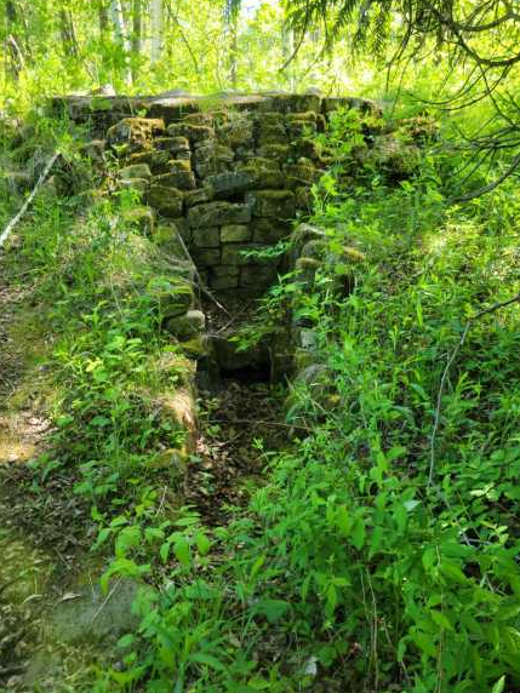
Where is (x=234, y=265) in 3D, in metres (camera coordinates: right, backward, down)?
(-0.25, -5.29, -0.78)

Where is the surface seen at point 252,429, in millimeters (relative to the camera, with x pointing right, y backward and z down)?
(-51, -3763, 583)

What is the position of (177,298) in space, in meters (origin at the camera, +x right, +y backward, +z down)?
(-0.62, -4.09, -0.36)

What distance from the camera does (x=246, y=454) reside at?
3464mm

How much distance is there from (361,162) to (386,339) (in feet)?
9.54

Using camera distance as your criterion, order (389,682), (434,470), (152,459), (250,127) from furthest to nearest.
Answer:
(250,127)
(152,459)
(434,470)
(389,682)

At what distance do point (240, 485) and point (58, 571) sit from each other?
1.09 meters

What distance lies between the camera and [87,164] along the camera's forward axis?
16.8 ft

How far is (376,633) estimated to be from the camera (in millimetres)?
1832

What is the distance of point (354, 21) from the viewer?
2398 millimetres

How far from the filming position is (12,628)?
2.22 metres

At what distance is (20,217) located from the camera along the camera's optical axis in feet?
16.2

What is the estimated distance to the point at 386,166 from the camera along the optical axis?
5.31 m

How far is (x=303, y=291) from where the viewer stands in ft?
14.3

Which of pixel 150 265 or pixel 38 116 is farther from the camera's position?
pixel 38 116

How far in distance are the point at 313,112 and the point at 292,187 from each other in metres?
0.99

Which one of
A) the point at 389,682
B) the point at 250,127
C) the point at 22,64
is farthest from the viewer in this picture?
the point at 22,64

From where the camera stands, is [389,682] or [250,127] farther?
[250,127]

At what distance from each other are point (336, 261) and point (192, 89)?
213 inches

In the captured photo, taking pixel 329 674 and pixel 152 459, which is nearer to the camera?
pixel 329 674

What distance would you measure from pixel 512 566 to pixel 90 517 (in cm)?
200

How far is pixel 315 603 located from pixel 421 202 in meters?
3.42

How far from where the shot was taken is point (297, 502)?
83.1 inches
